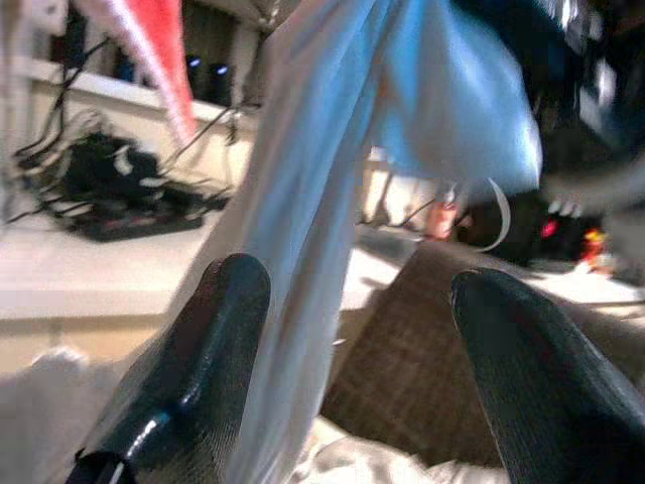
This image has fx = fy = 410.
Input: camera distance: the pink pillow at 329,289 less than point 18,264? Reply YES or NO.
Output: Not in the image
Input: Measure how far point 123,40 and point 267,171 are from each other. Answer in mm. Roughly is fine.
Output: Roughly 201mm
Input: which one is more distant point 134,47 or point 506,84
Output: Point 134,47
